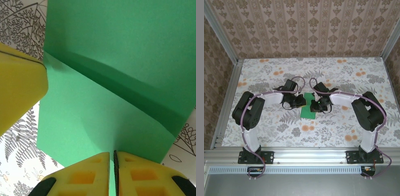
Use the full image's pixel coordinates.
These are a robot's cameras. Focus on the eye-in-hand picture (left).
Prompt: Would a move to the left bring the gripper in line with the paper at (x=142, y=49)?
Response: no

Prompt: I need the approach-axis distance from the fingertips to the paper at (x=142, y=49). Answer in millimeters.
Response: 9 mm

